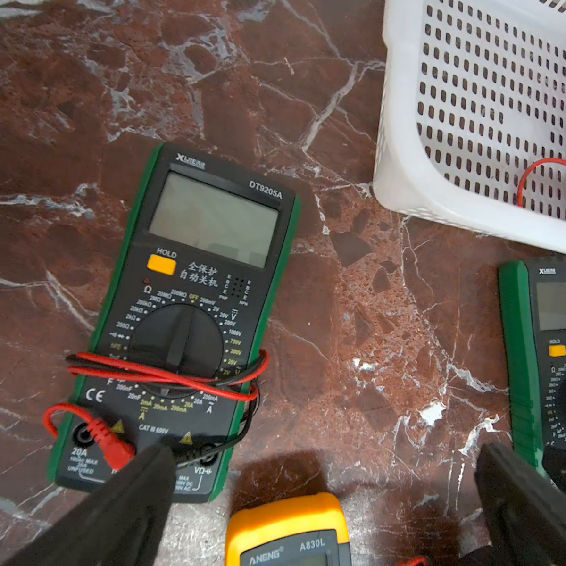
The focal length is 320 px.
Q: If the green multimeter at column 551, row 289 and the orange multimeter at column 293, row 531 were both pushed leftward across the camera's view, which of the orange multimeter at column 293, row 531 or the green multimeter at column 551, row 289 would be in the lead?
A: the orange multimeter
Q: Of the orange multimeter at column 293, row 531 or the green multimeter at column 551, row 289, which would a right-moving sweep hit last?
A: the green multimeter
Q: With y growing downward, would a filter keeping objects whose y is smaller than the y of the green multimeter at column 551, row 289 keep the orange multimeter at column 293, row 531?
A: no
Q: With a gradient filter shading the lower part of the frame, which of the orange multimeter at column 293, row 531 or the green multimeter at column 551, row 289 receives heavier shading?
A: the orange multimeter
